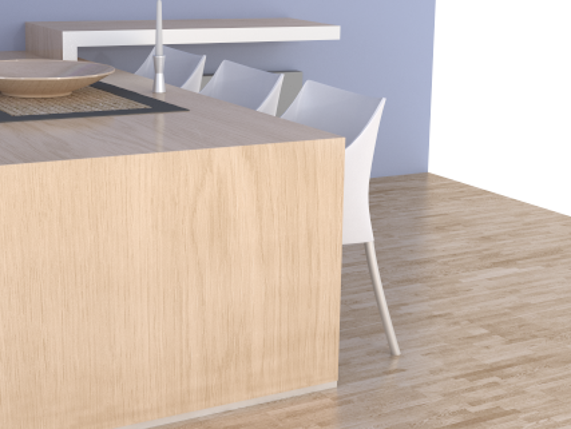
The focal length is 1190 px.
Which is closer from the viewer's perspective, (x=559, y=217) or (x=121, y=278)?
(x=121, y=278)

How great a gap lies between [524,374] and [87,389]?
1293 millimetres

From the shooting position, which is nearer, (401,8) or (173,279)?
(173,279)

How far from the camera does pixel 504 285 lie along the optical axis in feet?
14.3

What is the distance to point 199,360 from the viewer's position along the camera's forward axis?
313cm

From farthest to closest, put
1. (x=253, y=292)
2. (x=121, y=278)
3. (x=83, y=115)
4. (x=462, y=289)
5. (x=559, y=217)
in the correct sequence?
(x=559, y=217) → (x=462, y=289) → (x=83, y=115) → (x=253, y=292) → (x=121, y=278)

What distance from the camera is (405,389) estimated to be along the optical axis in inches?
133

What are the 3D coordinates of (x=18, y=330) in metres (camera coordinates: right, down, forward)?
(-0.63, 0.27, 2.86)

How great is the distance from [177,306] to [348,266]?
1584mm

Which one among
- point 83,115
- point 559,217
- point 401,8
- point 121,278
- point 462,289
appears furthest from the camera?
point 401,8

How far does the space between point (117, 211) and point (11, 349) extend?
1.33 feet

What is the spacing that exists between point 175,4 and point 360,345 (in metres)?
2.30

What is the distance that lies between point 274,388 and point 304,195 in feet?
1.76

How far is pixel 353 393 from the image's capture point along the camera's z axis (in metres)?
3.33

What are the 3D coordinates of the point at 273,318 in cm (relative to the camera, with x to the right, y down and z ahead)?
(-3, 28, 322)

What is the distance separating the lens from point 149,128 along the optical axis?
3.27 metres

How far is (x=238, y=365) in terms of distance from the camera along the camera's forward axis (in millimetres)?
3196

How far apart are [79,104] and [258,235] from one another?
0.85m

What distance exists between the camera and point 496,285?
4.35m

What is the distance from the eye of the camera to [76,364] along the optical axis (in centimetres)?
296

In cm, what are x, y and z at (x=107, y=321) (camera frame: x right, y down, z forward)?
(-44, 26, 297)

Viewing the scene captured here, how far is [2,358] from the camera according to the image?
9.37ft
